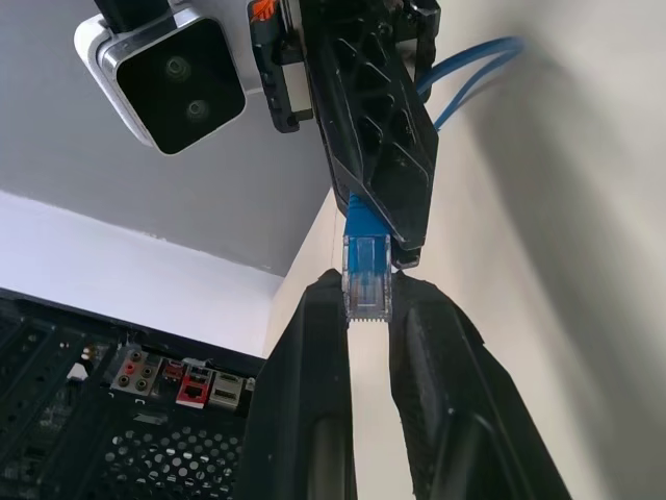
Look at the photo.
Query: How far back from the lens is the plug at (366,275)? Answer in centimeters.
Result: 9.1 cm
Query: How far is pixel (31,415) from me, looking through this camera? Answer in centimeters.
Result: 23.7 cm
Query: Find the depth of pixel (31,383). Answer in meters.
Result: 0.252 m
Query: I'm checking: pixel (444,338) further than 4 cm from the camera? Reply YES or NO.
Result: YES
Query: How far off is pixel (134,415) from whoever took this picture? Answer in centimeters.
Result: 25.7 cm
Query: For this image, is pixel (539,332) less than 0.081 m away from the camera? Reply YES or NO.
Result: NO
